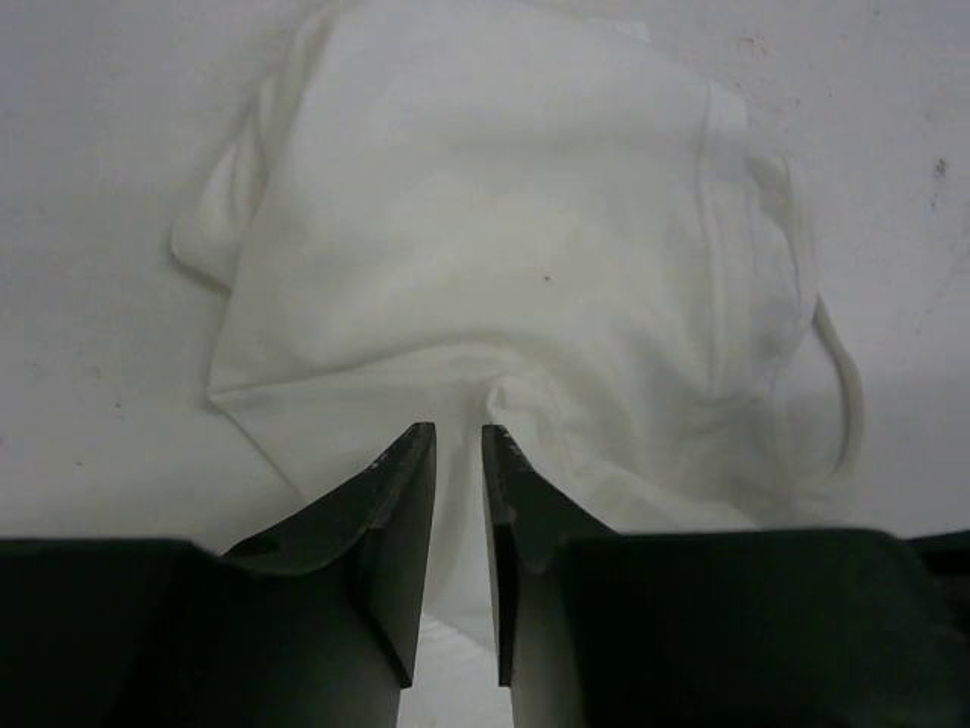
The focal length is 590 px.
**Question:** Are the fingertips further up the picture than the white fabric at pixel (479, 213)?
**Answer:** no

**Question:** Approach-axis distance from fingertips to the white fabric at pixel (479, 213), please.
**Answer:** approx. 0.058 meters

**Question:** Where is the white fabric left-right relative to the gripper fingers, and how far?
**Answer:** right 0.006 meters

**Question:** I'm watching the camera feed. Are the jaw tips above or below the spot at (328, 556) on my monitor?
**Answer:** above

